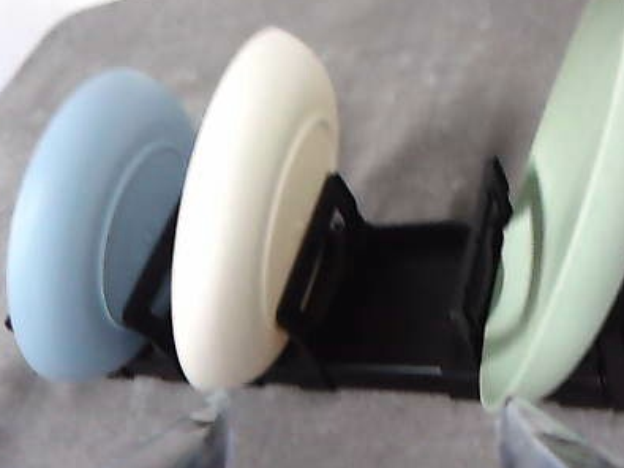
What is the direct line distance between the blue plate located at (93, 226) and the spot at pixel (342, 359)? Best guess: 15.9 centimetres.
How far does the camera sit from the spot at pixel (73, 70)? Depth: 91.8 centimetres.
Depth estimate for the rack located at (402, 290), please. Estimated at 44.5 centimetres.
